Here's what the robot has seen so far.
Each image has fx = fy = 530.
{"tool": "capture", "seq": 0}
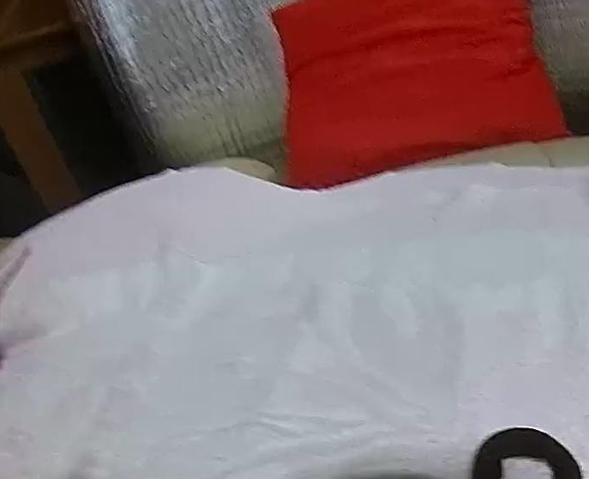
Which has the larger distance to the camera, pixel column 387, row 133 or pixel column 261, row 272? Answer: Pixel column 387, row 133 is further.
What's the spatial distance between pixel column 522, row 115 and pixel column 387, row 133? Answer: It's about 184 mm.
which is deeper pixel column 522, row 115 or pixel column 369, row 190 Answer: I'd go with pixel column 522, row 115.
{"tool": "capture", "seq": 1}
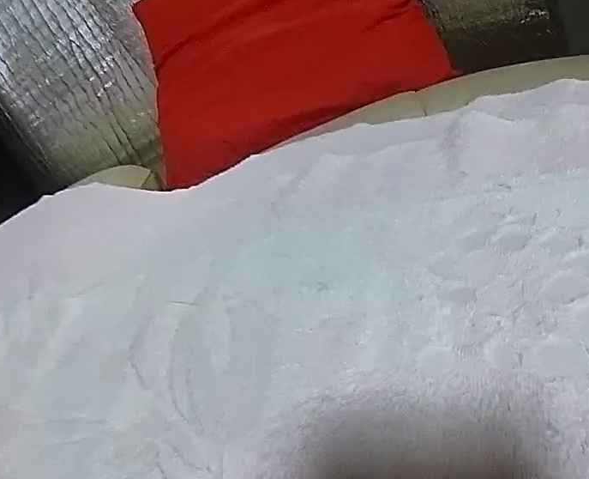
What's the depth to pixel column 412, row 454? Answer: 159 mm, roughly.
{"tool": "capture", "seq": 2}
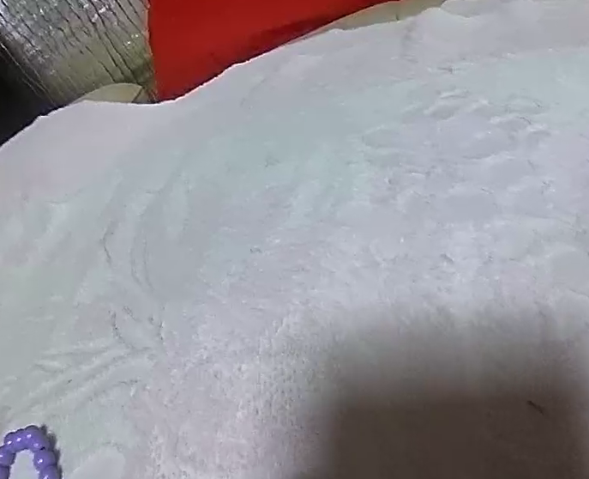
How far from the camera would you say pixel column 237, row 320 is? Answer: Close to 200 mm.
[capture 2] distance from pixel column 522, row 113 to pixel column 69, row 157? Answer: roughly 492 mm
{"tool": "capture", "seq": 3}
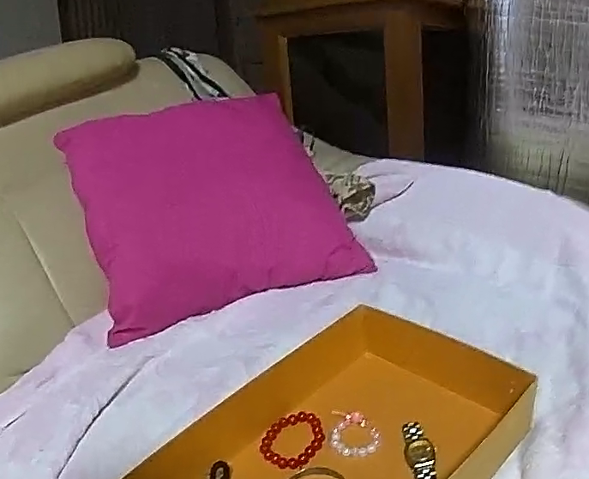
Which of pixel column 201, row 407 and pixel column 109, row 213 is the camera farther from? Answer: I think pixel column 109, row 213.
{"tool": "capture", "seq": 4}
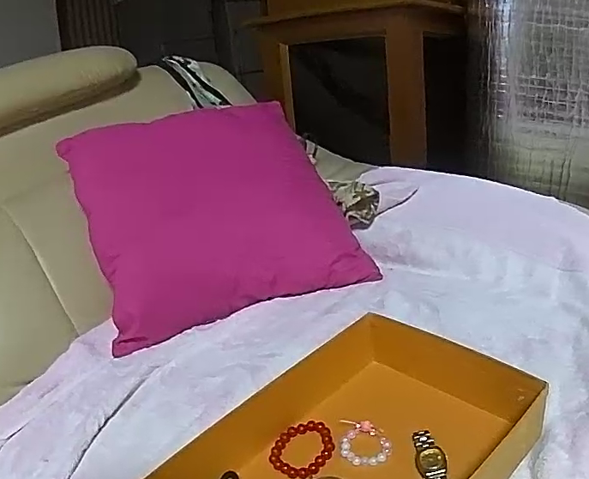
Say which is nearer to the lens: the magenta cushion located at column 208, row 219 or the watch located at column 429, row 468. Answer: The watch is nearer the lens.
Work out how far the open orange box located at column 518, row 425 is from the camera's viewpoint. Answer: The camera is 349 mm from the open orange box located at column 518, row 425.
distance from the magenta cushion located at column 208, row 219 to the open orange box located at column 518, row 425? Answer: Roughly 506 mm.
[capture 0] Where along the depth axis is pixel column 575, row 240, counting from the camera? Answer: The camera is 319 mm from pixel column 575, row 240.
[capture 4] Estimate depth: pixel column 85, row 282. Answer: Looks like 735 mm.
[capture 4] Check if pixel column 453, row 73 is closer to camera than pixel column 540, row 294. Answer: no
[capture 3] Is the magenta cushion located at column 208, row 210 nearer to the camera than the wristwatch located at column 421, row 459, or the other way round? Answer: Going with the wristwatch.
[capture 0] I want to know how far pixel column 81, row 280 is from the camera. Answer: Roughly 644 mm.
